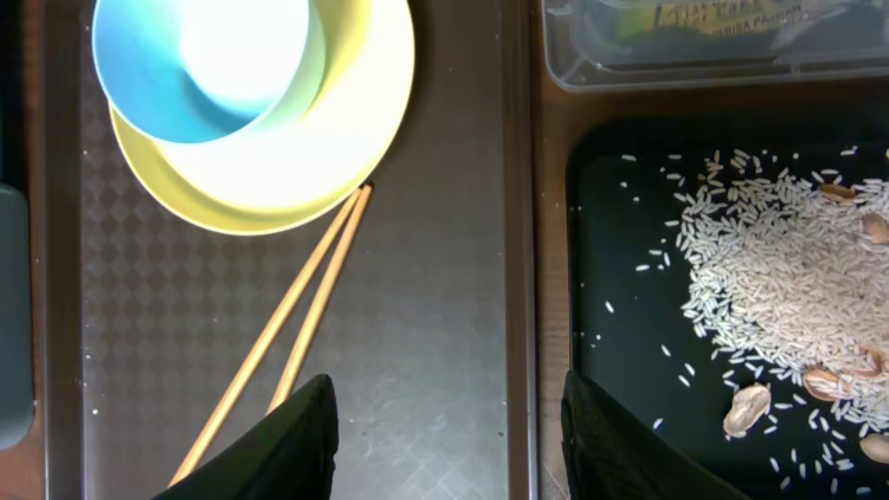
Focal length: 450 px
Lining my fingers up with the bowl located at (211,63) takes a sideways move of 14.0 centimeters to the left.
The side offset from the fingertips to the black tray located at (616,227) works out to 8.9 centimeters to the right.
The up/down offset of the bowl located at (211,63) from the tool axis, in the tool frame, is 6.0 centimeters up.
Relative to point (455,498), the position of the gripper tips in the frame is higher.
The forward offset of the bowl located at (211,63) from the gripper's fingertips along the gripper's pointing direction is 22.0 centimeters.
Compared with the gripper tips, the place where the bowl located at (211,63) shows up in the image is higher.
